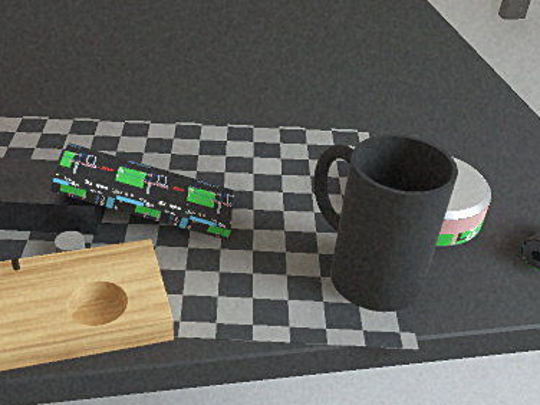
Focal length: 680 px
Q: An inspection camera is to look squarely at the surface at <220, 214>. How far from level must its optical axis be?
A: 74 degrees
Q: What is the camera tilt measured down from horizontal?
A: 38 degrees
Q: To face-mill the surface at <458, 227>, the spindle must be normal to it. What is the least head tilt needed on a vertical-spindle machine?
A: 90 degrees
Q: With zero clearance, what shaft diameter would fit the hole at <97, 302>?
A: 40 millimeters
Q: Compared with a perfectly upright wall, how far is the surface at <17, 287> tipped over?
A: 90 degrees
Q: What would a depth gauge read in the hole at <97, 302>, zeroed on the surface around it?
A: 18 millimeters
